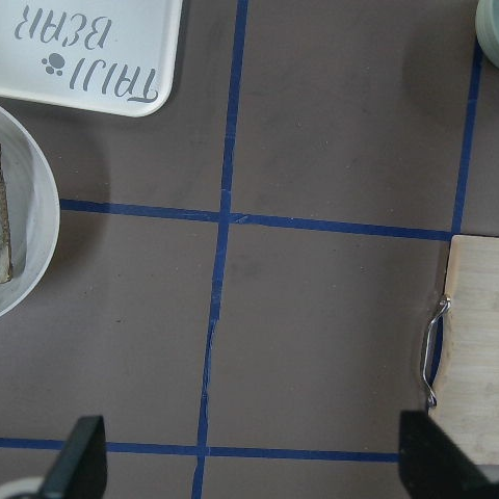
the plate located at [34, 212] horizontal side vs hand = left
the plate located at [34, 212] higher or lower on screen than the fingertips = higher
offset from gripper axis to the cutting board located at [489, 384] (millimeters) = right 273 and down 119
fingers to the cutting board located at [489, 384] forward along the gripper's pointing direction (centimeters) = 32.9
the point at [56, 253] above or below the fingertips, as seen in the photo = above
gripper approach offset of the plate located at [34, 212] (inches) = 11.1
